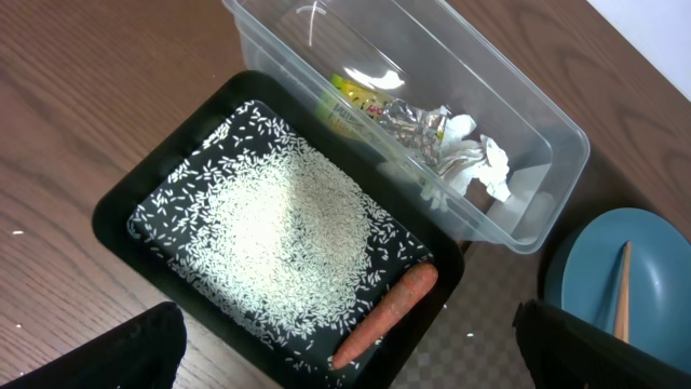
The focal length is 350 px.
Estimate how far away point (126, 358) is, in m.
0.072
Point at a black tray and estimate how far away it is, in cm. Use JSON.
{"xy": [251, 85], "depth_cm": 32.0}
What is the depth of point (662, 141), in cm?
47.0
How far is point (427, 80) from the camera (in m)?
0.374
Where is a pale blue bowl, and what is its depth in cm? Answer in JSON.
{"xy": [584, 271], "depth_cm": 39.6}
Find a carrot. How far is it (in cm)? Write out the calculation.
Pixel: (411, 287)
Endpoints: (332, 367), (433, 266)
Span in pixels = √((433 − 332)² + (367 − 266)²) = 143 px
Real span ≈ 12.8 cm
Depth = focal length × real span / span in pixels = 350 × 12.8 / 143 = 31.3 cm
